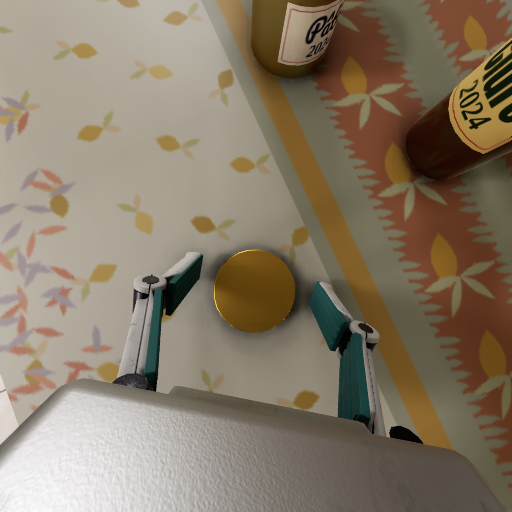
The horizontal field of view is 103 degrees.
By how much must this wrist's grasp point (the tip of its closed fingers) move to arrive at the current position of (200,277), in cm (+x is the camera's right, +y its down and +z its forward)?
(-5.4, -0.5, 2.2)

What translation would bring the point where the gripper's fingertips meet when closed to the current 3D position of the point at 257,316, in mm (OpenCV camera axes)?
(0, 29, 12)

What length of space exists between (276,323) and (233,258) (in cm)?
7.1

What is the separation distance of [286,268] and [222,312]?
0.070 m

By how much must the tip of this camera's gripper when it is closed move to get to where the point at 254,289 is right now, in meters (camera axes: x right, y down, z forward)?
(-0.003, 0.005, 0.014)

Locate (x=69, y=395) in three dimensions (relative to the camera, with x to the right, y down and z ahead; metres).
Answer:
(-0.037, 0.027, 0.040)

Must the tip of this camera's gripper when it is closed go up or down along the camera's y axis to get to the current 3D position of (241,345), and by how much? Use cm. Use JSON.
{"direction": "down", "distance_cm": 5.8}

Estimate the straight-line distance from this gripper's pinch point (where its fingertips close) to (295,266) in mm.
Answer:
51

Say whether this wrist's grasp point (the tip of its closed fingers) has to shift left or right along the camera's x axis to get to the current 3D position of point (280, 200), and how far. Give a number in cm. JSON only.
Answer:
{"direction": "right", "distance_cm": 2.4}

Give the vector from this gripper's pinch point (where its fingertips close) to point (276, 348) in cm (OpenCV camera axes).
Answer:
(1.8, 6.2, 2.1)

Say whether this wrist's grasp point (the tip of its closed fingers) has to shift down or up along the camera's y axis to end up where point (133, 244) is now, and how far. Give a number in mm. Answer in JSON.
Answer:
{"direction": "up", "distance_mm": 36}

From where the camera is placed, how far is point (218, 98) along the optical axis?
21.1 cm

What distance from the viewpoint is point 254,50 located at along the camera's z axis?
0.212 m

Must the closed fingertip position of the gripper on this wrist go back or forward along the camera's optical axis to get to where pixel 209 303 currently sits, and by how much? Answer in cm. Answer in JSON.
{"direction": "forward", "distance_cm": 2.1}

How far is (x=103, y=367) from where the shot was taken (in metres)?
0.179

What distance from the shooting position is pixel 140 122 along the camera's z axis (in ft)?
0.664

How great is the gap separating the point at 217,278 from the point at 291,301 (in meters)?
0.071

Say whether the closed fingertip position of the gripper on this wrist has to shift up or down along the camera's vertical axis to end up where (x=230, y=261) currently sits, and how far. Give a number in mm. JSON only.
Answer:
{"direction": "up", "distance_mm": 20}

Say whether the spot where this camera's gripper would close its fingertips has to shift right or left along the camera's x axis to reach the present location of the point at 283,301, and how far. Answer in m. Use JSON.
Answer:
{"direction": "right", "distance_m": 0.024}

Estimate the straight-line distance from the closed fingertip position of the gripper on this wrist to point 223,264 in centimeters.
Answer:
3.8
